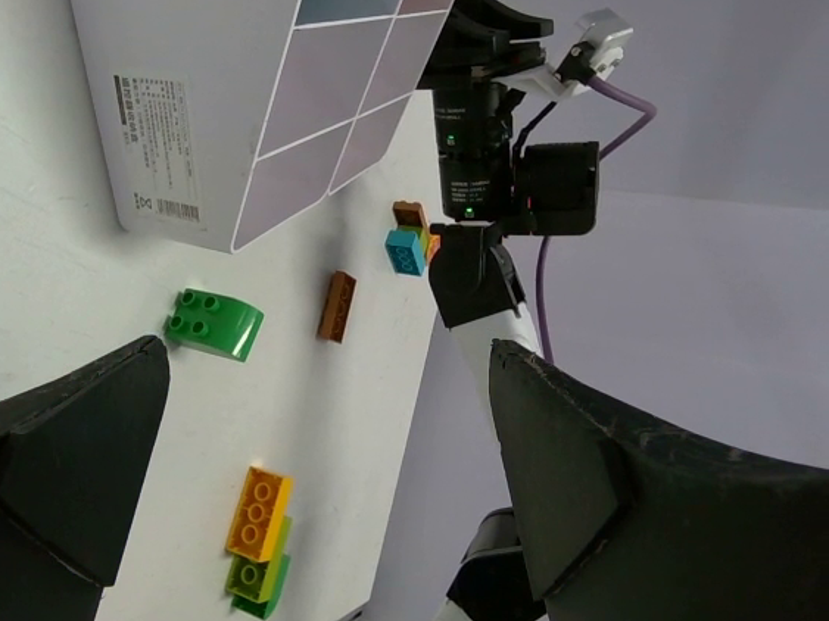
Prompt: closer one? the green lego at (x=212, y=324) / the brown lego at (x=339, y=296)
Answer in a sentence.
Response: The green lego sits closer.

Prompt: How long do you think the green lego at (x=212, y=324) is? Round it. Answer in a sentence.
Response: I make the green lego at (x=212, y=324) about 2 inches.

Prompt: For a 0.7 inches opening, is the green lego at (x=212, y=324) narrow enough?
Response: no

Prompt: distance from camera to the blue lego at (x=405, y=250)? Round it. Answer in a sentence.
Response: That's 26 inches.

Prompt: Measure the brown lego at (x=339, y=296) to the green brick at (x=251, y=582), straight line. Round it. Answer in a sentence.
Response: It comes to 10 inches.

